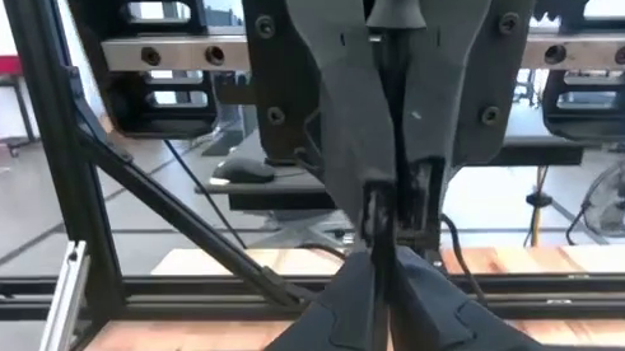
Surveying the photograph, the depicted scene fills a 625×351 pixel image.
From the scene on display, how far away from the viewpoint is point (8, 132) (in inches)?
167.78

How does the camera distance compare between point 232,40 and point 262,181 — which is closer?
point 232,40

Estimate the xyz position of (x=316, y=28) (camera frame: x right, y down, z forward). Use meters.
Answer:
(0.001, -0.034, 0.099)

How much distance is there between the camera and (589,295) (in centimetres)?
47.7

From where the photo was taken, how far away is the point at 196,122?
0.151m

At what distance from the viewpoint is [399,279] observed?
0.087 meters

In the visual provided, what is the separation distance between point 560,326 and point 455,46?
18.62 inches

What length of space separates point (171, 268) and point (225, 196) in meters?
0.236

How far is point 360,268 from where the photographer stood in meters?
0.089

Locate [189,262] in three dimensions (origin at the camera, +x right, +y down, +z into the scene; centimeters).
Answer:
(-17.9, 12.8, 61.5)

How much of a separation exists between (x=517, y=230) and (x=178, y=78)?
2.817m

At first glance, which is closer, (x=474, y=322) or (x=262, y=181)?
(x=474, y=322)

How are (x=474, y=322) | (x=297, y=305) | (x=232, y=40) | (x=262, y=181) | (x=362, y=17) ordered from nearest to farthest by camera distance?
(x=474, y=322)
(x=362, y=17)
(x=232, y=40)
(x=297, y=305)
(x=262, y=181)

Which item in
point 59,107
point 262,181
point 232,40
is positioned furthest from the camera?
point 262,181

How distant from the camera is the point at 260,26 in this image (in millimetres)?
115

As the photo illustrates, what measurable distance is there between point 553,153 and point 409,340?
783 mm

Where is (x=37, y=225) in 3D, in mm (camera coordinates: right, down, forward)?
(-1770, 328, 2782)

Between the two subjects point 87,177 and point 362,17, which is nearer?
point 362,17

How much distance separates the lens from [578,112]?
0.137 meters

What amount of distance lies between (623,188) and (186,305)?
8.281ft

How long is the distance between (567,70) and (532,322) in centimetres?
41.6

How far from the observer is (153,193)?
1.489 ft

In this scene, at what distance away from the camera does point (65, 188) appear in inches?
17.90
